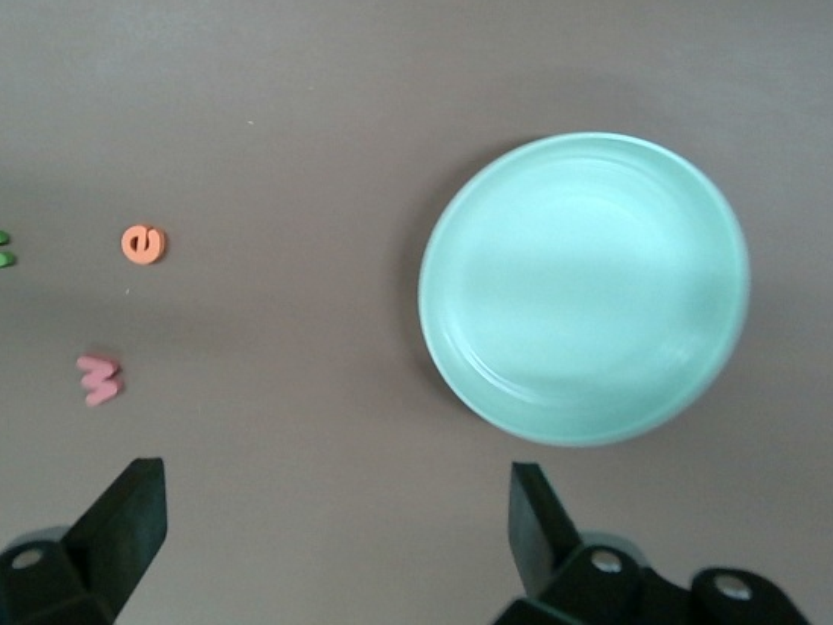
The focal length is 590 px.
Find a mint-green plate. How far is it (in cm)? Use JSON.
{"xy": [584, 279], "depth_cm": 37.9}
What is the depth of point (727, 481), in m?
0.410
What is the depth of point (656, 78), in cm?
35.5
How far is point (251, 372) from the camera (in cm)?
40.5
